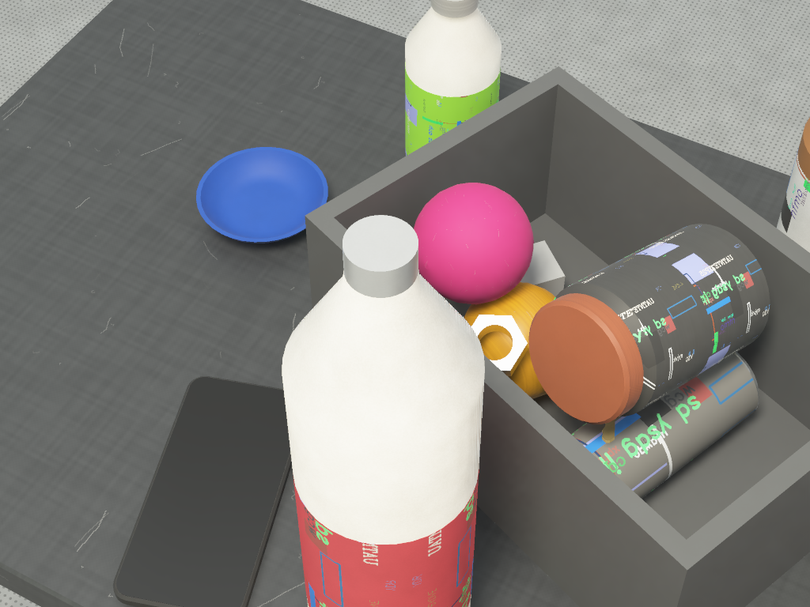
range to the phone at (210, 499): 870 mm
measured distance the jar at (649, 323) to the phone at (210, 499): 276 mm
depth to the jar at (649, 323): 779 mm
Distance (the bottle at (384, 431), point (781, 130)): 1821 mm
viewer distance to the ball at (473, 243): 839 mm
camera range to the bottle at (384, 431): 619 mm
